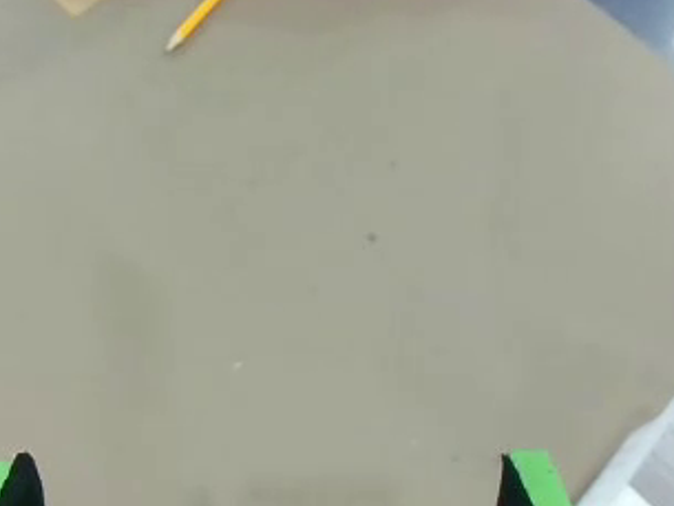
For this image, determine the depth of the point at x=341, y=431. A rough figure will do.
45cm.
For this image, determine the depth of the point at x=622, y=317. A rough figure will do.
48cm.
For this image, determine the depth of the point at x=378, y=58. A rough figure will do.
53cm.
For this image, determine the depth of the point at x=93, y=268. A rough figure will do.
48cm.
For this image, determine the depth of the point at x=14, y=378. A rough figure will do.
45cm.
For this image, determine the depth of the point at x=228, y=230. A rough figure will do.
49cm.
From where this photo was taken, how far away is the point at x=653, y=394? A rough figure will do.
I'd say 47cm.
